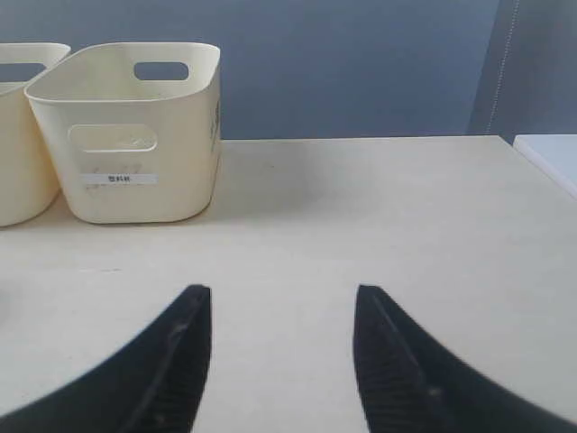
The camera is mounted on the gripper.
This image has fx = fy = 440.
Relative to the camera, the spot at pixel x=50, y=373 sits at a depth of 32.1 centimeters.
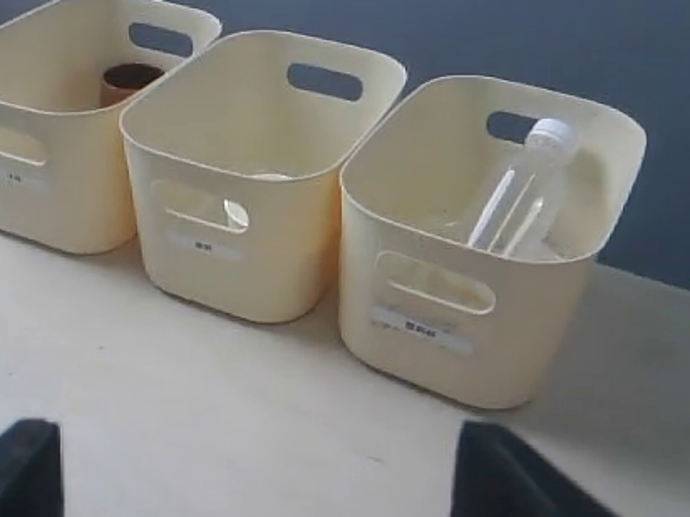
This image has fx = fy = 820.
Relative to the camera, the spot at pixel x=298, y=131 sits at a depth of 79.5 centimeters.
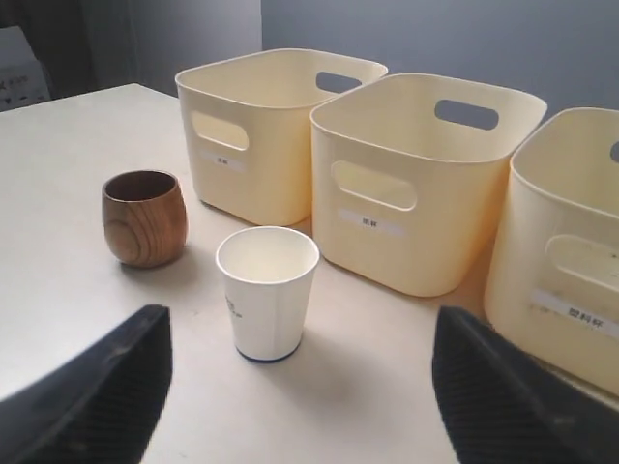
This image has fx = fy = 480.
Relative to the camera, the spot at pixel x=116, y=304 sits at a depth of 41.5 centimeters.
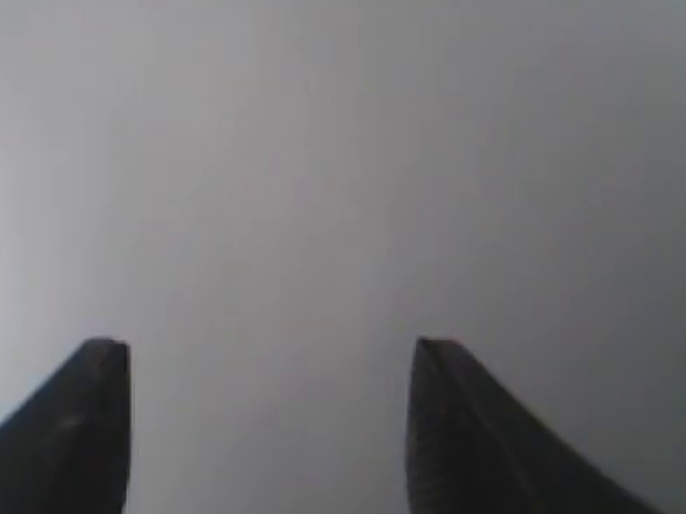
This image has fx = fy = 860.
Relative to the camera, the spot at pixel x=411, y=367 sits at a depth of 97.3 centimeters.
